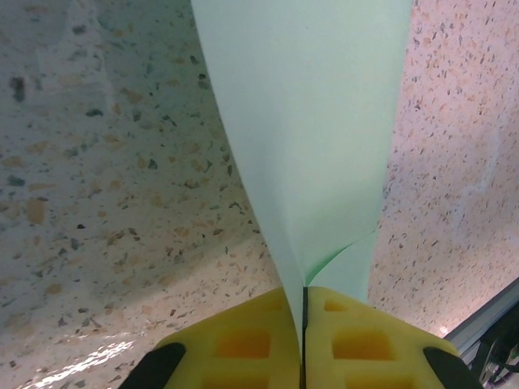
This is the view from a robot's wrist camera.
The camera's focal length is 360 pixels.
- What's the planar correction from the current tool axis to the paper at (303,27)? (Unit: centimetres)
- 0.1 cm left and 6.3 cm up
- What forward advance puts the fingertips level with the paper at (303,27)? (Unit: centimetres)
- 4.0 cm
